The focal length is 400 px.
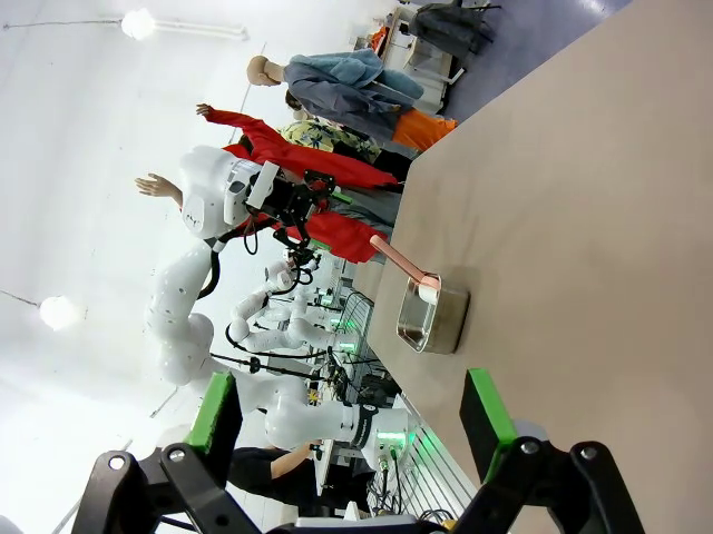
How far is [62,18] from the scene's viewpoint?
3.424 m

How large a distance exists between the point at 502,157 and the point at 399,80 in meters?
1.862

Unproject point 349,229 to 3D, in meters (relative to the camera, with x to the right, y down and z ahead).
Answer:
(-0.037, -0.188, 1.728)

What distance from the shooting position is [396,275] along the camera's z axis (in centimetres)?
109.8

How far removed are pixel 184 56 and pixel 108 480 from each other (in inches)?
217.41

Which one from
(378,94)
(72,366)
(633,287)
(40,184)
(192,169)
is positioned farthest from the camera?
(72,366)

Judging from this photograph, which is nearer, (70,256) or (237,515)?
(237,515)

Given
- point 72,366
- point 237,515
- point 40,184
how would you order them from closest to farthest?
1. point 237,515
2. point 40,184
3. point 72,366

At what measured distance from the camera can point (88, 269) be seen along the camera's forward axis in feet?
13.667

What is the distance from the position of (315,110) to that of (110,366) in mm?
4234

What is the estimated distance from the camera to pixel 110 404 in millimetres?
4034

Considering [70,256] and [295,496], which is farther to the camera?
[70,256]

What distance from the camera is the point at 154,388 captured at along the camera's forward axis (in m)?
4.609

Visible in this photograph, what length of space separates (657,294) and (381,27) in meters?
5.602

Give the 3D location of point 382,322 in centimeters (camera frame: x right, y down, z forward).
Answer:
(6.9, 13.5, 112.1)

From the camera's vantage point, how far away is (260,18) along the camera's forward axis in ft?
14.479

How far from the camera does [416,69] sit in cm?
433.3

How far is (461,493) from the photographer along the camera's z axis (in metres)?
0.729

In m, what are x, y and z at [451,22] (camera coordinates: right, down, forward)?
(0.944, -2.523, 3.451)

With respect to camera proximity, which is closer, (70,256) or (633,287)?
(633,287)

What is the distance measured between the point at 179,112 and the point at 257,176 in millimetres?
4596

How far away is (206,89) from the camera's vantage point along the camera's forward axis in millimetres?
4479

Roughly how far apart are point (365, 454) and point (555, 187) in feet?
2.972
